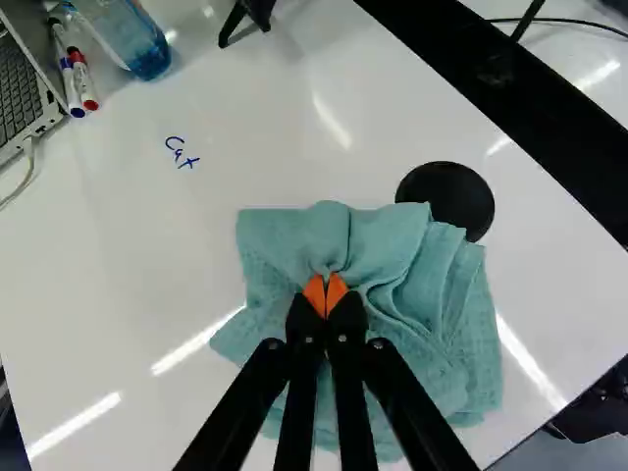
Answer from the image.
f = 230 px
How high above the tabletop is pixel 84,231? 0 mm
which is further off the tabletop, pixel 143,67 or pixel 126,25 Pixel 126,25
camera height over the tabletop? 219 mm
